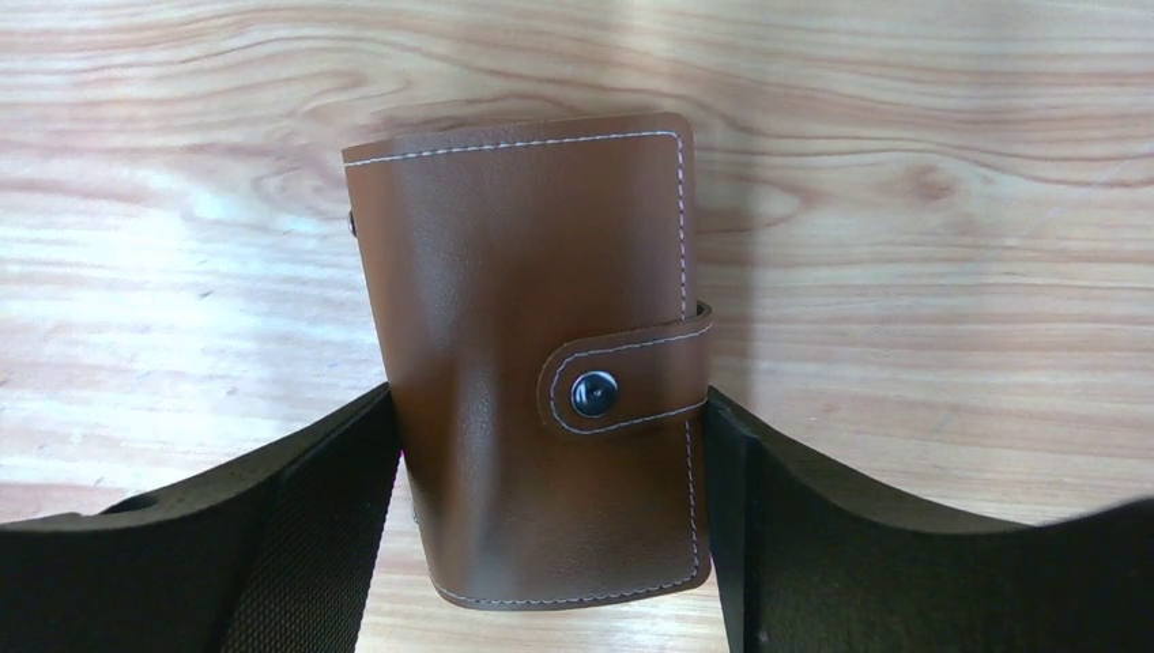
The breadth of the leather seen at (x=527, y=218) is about 6.6 centimeters.
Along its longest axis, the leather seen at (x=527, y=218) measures 10.1 centimeters.
